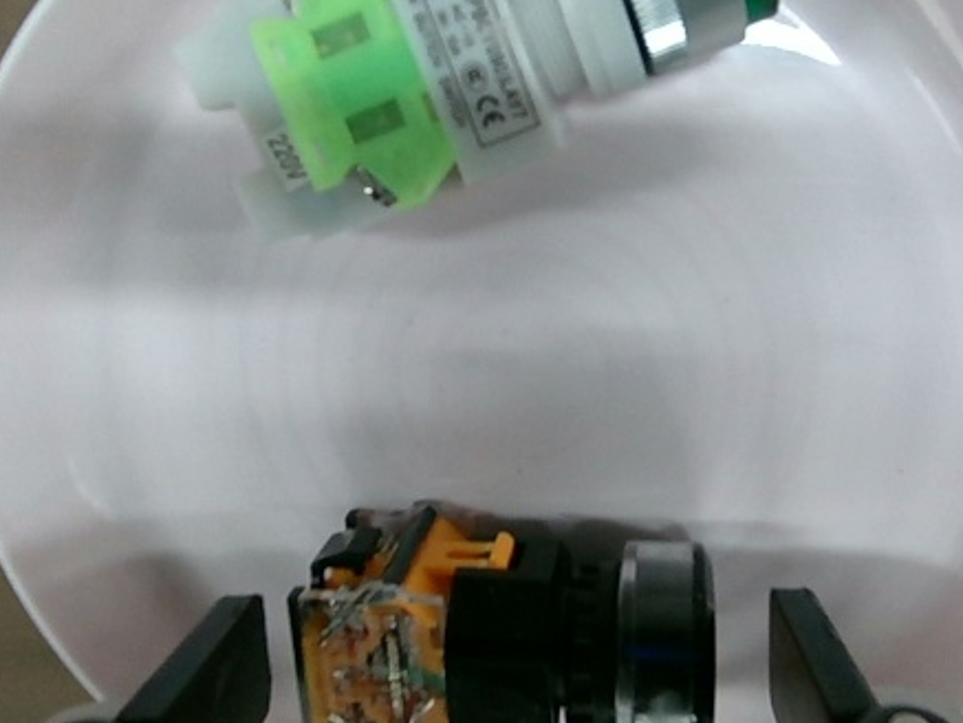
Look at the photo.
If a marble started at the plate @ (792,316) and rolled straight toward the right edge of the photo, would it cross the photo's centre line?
No.

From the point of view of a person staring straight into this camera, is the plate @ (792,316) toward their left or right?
Left.

